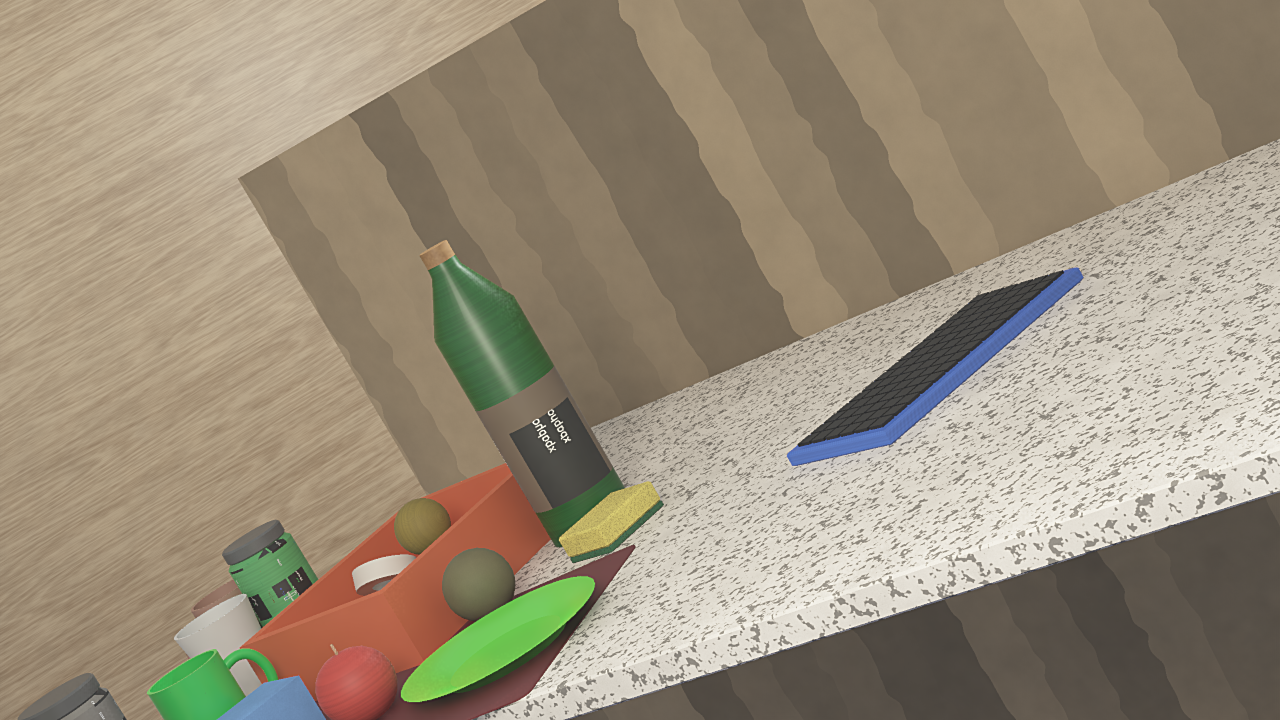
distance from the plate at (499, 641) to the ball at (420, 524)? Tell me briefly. That's roughly 0.29 m.
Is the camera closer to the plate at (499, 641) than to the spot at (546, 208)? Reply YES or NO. YES
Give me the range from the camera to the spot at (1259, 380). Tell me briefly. About 1.44 m from the camera.
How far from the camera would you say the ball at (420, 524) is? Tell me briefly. 2.09 m.
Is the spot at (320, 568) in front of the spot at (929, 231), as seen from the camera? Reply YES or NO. NO
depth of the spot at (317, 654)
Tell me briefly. The camera is 1.98 m from the spot at (317, 654).
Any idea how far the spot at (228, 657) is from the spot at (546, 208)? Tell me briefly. I'd say 0.71 m.
